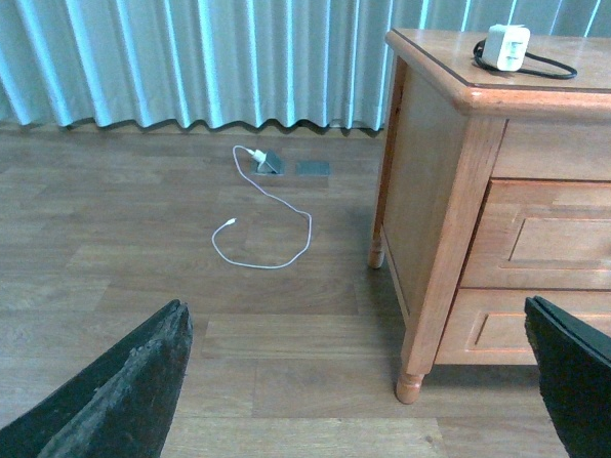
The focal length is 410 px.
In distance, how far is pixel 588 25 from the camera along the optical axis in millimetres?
1515

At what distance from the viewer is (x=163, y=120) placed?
1.819 m

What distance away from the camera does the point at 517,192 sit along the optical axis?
0.437 m

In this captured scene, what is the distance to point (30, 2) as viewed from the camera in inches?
60.64

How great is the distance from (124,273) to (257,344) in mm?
403

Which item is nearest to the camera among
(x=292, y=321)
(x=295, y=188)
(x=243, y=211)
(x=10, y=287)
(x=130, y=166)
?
(x=292, y=321)

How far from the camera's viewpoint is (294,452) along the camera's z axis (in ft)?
1.982

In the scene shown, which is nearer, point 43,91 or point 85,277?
point 85,277

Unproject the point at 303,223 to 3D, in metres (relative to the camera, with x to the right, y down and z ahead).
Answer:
(-0.004, -0.014, 1.174)

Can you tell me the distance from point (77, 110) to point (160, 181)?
2.389 feet

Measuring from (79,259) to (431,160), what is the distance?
0.892 meters

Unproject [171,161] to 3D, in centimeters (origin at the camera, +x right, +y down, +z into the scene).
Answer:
(-50.8, -25.7, 156.6)

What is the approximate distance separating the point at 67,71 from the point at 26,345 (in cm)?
134.5

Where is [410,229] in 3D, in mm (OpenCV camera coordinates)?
(166, 0, 644)

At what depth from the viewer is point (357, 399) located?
683 mm

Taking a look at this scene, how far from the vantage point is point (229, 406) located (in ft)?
2.198

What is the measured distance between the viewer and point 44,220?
1.180 metres

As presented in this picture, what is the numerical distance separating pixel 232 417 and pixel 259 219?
0.635 meters

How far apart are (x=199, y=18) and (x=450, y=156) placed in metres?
1.432

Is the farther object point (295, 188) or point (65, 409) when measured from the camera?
point (295, 188)

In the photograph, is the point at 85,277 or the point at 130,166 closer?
the point at 85,277

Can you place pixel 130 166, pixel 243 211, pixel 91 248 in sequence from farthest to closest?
pixel 130 166
pixel 243 211
pixel 91 248

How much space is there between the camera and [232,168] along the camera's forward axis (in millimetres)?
1514
